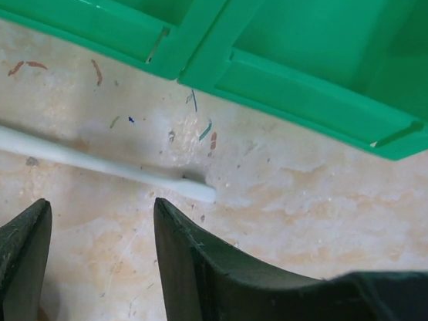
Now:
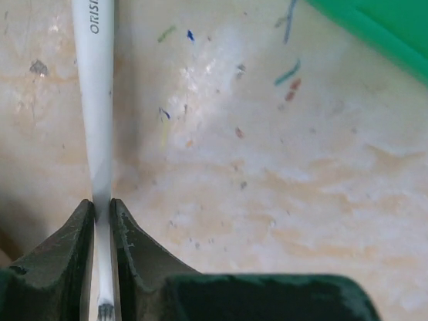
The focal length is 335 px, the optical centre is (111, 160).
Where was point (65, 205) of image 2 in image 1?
[69, 264]
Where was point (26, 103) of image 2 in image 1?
[27, 187]
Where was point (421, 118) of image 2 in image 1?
[311, 141]
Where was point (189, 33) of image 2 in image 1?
[129, 118]
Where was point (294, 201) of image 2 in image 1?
[246, 223]
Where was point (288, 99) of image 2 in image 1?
[212, 147]
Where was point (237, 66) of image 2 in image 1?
[169, 133]
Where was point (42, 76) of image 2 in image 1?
[35, 166]
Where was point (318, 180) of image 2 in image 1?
[257, 202]
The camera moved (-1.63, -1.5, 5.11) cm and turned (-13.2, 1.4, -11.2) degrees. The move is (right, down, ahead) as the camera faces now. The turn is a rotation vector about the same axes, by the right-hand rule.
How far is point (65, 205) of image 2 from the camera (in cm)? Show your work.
Match in image 1: (69, 264)
Lens distortion: small
Without the rotation = (69, 264) rotated by (13.2, -1.4, 11.2) degrees = (51, 174)
Parallax in y = 174 - 205 = -31 px
Pixels from centre = 174 - 160 = 14 px
Depth = (focal length · move down - pixels from centre · move ahead) / parallax = (335 · (-1.5) - 14 · 5.11) / (-31) = (-502.5 - 71.54) / (-31) = -574.04 / (-31) = 18.5 cm
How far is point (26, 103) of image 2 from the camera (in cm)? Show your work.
Match in image 1: (27, 187)
Lens distortion: small
Without the rotation = (27, 187) rotated by (13.2, -1.4, 11.2) degrees = (21, 92)
Parallax in y = 92 - 103 = -11 px
Pixels from centre = 92 - 160 = -68 px
Depth = (focal length · move down - pixels from centre · move ahead) / parallax = (335 · (-1.5) - (-68) · 5.11) / (-11) = (-502.5 - (-347.48)) / (-11) = -155.02 / (-11) = 14.1 cm
